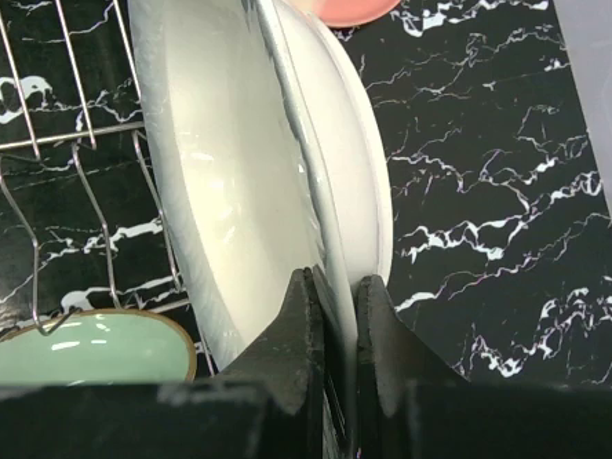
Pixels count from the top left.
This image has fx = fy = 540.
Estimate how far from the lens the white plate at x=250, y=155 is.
~217 mm
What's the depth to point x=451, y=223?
~467 mm
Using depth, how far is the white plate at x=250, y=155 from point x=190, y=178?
~41 mm
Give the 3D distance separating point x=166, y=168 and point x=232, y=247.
~49 mm
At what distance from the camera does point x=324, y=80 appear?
~131 mm
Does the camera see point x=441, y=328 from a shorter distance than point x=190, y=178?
no
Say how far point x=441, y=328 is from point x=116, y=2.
~347 mm
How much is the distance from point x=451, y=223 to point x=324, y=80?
~359 mm
